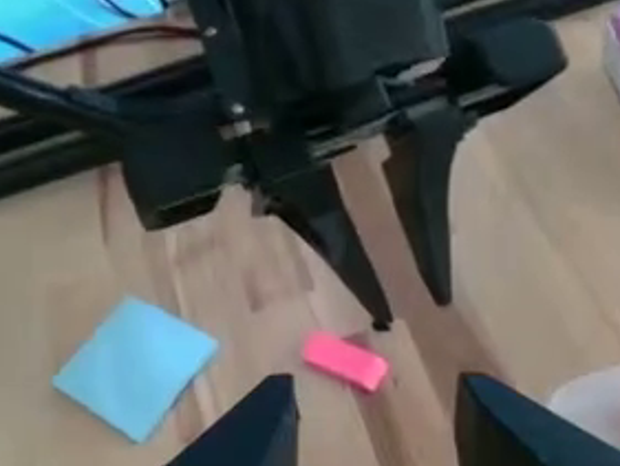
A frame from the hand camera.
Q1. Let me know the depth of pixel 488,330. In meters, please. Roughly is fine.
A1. Approximately 0.42 m.

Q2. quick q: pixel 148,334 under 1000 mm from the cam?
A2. Yes.

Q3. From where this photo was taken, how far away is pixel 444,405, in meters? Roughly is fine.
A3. Approximately 0.39 m.

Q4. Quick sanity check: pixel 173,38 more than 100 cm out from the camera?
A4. No.

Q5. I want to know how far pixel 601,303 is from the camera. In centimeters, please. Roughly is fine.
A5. Approximately 42 cm.

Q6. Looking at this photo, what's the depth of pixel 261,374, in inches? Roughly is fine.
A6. Approximately 17 in.

